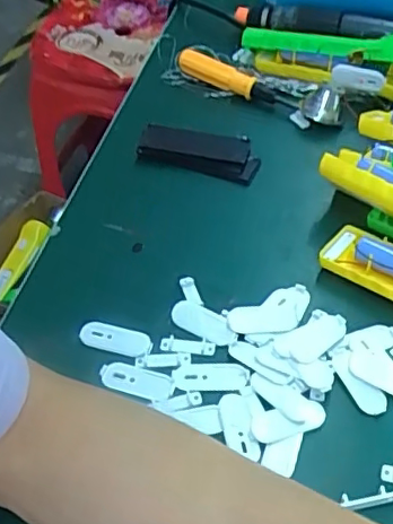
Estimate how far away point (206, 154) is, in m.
0.524
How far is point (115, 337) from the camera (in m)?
0.419
